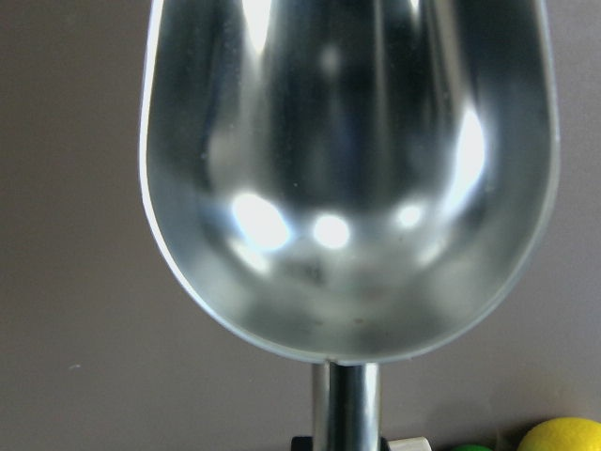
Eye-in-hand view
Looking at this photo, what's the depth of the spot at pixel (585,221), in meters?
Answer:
About 0.236m.
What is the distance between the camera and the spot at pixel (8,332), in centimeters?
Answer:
About 23.0cm.
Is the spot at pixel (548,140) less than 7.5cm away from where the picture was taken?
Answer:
No.
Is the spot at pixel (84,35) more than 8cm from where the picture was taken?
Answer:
Yes.
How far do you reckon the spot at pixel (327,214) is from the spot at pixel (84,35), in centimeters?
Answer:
About 13.7cm.
